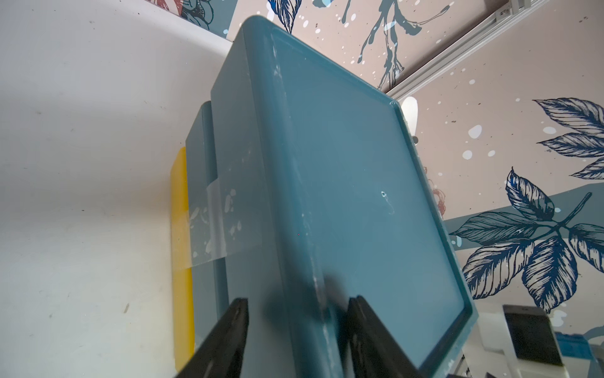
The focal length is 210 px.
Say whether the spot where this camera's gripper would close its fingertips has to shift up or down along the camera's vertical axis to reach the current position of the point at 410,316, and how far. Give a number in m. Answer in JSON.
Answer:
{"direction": "down", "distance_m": 0.024}

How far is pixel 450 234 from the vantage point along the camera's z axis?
0.646m

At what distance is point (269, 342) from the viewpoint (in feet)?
0.294

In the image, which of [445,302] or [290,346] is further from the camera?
[445,302]

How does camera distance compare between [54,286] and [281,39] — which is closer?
[281,39]

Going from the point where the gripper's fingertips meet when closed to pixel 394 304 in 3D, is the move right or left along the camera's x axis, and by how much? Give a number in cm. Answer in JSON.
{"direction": "right", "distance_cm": 5.5}

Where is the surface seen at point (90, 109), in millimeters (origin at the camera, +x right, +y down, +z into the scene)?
(-244, -83, 248)

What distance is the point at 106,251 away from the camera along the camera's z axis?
216 mm

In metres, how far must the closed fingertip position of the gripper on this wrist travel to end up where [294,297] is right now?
0.017

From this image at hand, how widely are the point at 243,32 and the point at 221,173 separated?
0.081m

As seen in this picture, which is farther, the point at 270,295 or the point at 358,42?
the point at 358,42

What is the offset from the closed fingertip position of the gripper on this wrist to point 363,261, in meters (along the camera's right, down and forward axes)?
(0.036, -0.011, 0.021)

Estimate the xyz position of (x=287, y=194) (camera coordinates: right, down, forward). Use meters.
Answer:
(-0.005, 0.004, 0.094)

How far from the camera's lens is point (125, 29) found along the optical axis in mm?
308

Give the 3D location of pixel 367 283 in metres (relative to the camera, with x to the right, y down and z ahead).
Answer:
(0.037, 0.049, 0.112)

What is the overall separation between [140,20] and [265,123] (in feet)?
1.246

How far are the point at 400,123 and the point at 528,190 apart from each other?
0.554 metres

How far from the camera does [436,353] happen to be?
12.9 cm

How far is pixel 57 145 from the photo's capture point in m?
0.220

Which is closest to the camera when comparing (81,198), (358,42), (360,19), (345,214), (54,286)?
(345,214)

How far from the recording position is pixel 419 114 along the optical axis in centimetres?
71.5

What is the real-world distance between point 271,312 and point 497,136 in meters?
0.745

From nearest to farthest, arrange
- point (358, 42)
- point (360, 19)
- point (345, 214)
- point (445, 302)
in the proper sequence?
point (345, 214) < point (445, 302) < point (360, 19) < point (358, 42)

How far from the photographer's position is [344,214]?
0.119 m

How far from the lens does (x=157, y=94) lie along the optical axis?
305 millimetres

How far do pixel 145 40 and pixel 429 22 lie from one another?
2.229 ft

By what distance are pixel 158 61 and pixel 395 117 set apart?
0.350m
